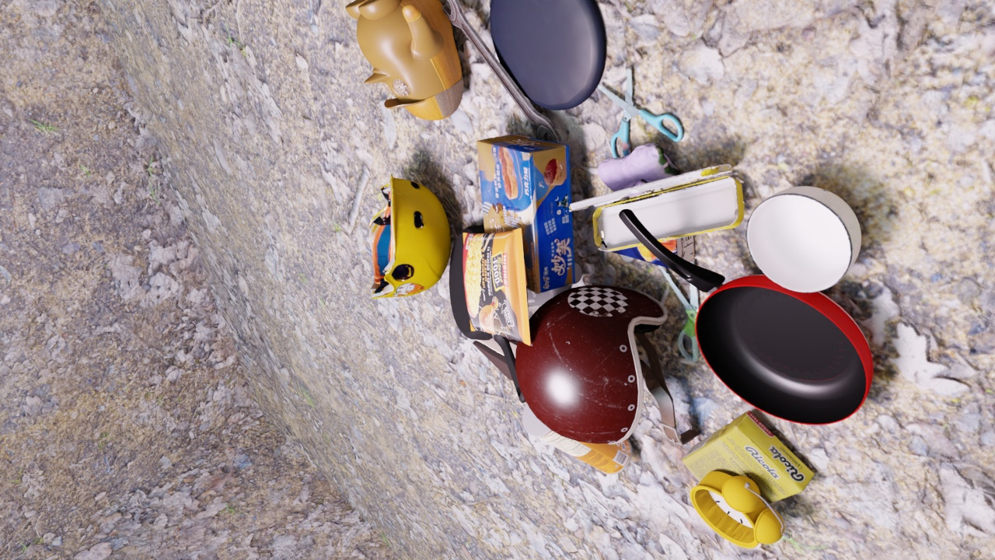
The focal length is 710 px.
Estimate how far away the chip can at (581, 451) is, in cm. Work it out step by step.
Opposite edges: (521, 422), (629, 461)
Real size across the line of sight ≈ 19.3 cm
Apparent size = √((629 − 521)² + (461 − 422)²) = 115 px
Depth = focal length × real size / apparent size = 710 × 19.3 / 115 = 119.2 cm
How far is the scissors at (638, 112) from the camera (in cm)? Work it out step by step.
Opposite edges: (600, 82), (620, 157)
Real size across the line of sight ≈ 9.7 cm
Apparent size = √((620 − 600)² + (157 − 82)²) = 78 px
Depth = focal length × real size / apparent size = 710 × 9.7 / 78 = 88.3 cm
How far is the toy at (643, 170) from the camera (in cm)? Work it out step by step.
Opposite edges: (598, 176), (667, 158)
Real size across the line of sight ≈ 9.1 cm
Apparent size = √((667 − 598)² + (176 − 158)²) = 71 px
Depth = focal length × real size / apparent size = 710 × 9.1 / 71 = 91.0 cm
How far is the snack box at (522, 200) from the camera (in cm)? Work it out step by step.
Opposite edges: (527, 136), (534, 291)
Real size across the line of sight ≈ 22.7 cm
Apparent size = √((534 − 527)² + (291 − 136)²) = 155 px
Depth = focal length × real size / apparent size = 710 × 22.7 / 155 = 104.0 cm
